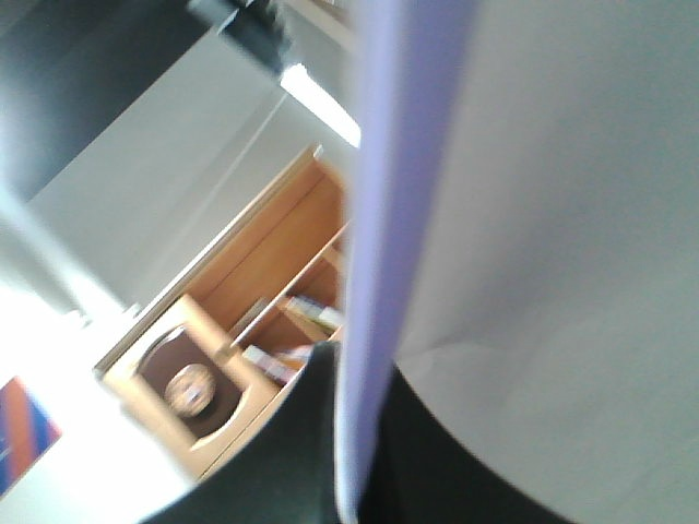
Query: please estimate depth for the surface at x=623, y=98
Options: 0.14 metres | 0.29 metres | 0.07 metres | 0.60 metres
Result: 0.29 metres
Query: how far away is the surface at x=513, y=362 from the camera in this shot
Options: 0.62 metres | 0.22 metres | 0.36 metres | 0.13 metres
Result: 0.36 metres
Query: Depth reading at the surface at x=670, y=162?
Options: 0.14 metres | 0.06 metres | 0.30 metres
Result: 0.30 metres
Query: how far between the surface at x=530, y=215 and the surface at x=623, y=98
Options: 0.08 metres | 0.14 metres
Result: 0.08 metres
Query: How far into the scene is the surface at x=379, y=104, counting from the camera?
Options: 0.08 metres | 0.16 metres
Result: 0.08 metres
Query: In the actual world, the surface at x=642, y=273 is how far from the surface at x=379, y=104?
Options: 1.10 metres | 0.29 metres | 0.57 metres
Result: 0.29 metres
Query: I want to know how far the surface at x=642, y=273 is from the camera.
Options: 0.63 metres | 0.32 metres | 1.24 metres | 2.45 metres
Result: 0.32 metres
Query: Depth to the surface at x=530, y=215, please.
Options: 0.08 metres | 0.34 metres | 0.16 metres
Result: 0.34 metres
